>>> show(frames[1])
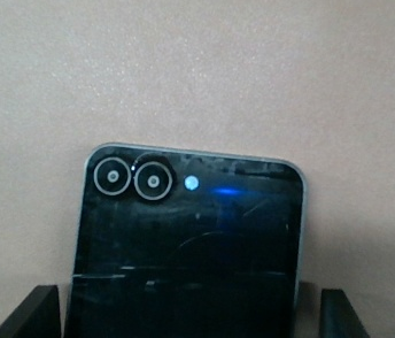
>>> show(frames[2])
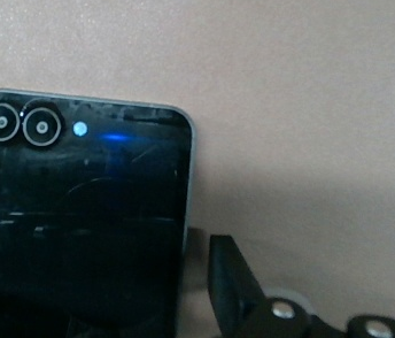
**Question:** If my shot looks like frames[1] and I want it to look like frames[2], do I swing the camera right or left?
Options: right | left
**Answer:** right

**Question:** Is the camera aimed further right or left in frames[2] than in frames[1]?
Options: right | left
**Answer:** right

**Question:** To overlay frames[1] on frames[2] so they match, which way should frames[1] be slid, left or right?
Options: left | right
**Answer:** left

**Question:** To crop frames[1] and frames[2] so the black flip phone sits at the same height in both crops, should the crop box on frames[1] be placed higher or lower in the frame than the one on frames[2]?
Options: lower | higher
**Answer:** lower

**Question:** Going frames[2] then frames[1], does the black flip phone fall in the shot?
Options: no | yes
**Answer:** yes

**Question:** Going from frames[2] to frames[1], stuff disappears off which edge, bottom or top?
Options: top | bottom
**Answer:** bottom

